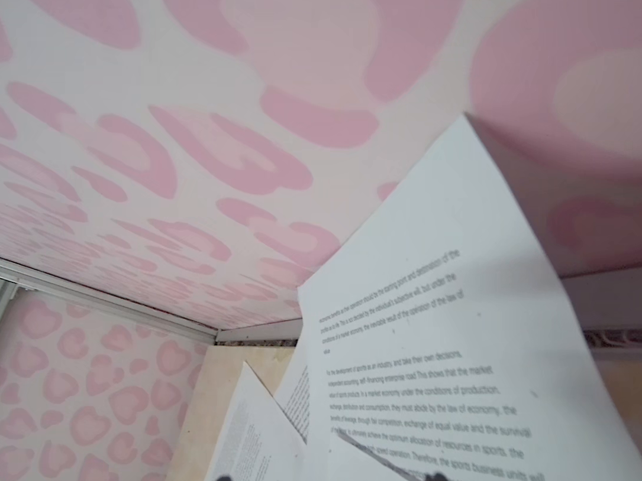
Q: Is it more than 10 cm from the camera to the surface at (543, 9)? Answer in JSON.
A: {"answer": false}
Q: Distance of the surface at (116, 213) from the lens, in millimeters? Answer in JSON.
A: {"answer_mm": 294}
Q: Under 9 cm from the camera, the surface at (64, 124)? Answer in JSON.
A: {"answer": false}
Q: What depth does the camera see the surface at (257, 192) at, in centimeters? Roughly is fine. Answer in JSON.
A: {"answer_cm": 19}
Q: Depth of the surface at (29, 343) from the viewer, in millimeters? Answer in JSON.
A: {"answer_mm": 776}
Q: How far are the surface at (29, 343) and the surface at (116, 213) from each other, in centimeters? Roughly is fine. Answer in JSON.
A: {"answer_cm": 67}
